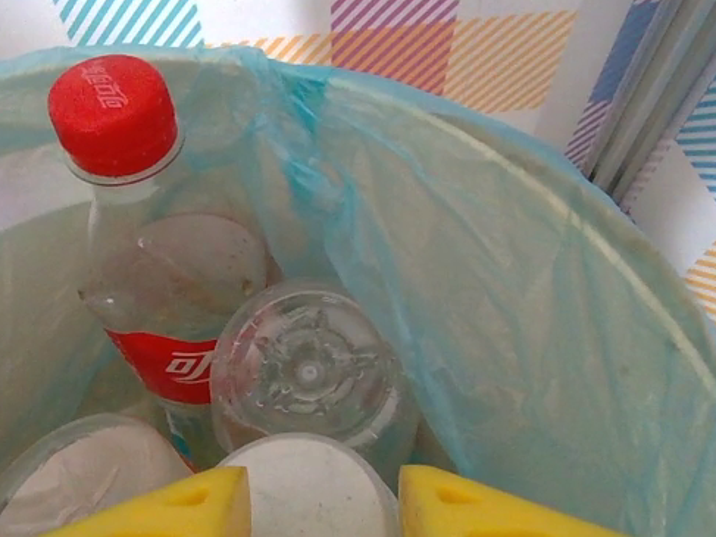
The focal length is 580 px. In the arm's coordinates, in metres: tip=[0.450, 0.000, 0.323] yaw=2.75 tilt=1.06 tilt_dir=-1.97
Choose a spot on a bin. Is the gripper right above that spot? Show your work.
Bin: pixel (577, 384)
Where the gripper would land: (322, 524)
Offset right in the image ≈ 0.060 m
Offset up in the image ≈ 0.032 m
Image right, in the arm's axes = (cos(yaw), sin(yaw)) = (cos(2.75), sin(2.75)) = (-0.924, 0.382)
Image up, in the arm's axes = (-sin(yaw), cos(yaw)) = (-0.382, -0.924)
Move = offset right × image right + offset up × image up = 0.060 × (-0.924, 0.382) + 0.032 × (-0.382, -0.924) = (-0.068, -0.007) m
New position = tip + move = (0.450, 0.000) + (-0.068, -0.007) = (0.382, -0.007) m
Distance to move = √((-0.068)² + (-0.007)²) = 0.068 m
Lined up (within 0.02 m)? 0.068 ≥ 0.02, so no
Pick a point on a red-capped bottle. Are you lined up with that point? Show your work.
Red-capped bottle: pixel (175, 259)
Where the gripper would land: (322, 524)
Offset right in the image ≈ -0.045 m
Offset up in the image ≈ 0.086 m
Image right, in the arm's axes = (cos(yaw), sin(yaw)) = (cos(2.75), sin(2.75)) = (-0.924, 0.382)
Image up, in the arm's axes = (-sin(yaw), cos(yaw)) = (-0.382, -0.924)
Move = offset right × image right + offset up × image up = -0.045 × (-0.924, 0.382) + 0.086 × (-0.382, -0.924) = (0.009, -0.097) m
New position = tip + move = (0.450, 0.000) + (0.009, -0.097) = (0.459, -0.097) m
Distance to move = √(0.009² + (-0.097)²) = 0.097 m
Lined up (within 0.02 m)? 0.097 ≥ 0.02, so no
